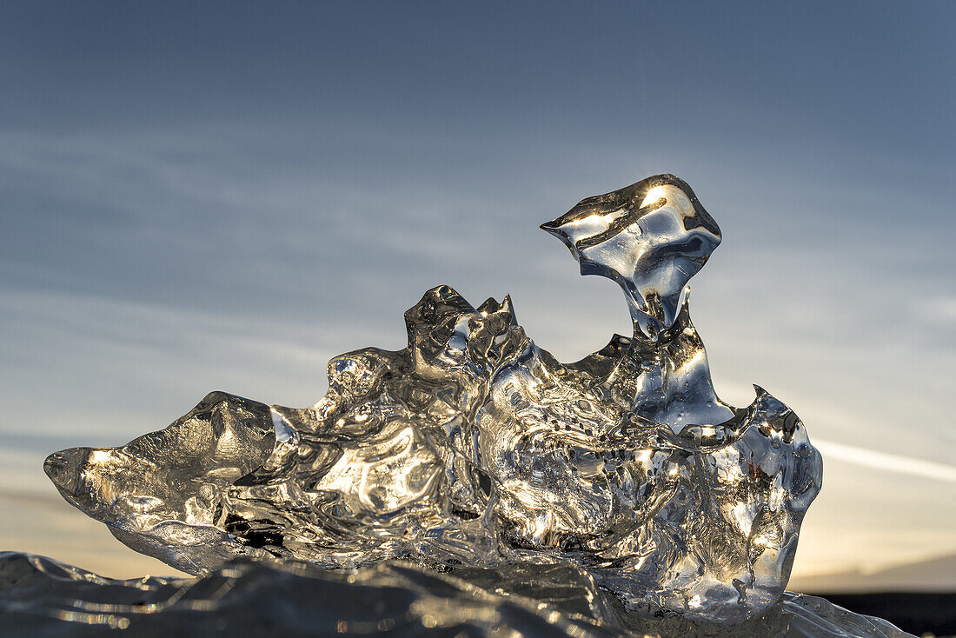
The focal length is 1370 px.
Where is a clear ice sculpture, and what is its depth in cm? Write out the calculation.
Pixel: (498, 450)
Opposite edges: (56, 485), (796, 422)
Span in pixels = sqrt((796 - 56)^2 + (485 - 422)^2) = 743 px
True span: about 40.0 cm
Distance = focal length * true span / span in pixels = 1370 * 40.0 / 743 = 73.8 cm
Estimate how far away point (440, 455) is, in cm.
67.2
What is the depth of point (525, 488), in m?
0.725
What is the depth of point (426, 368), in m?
0.759
